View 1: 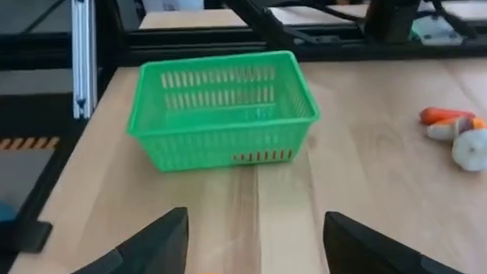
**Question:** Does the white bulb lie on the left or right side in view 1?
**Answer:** right

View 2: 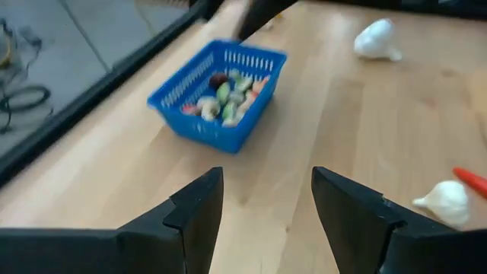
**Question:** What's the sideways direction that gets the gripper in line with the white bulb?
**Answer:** right

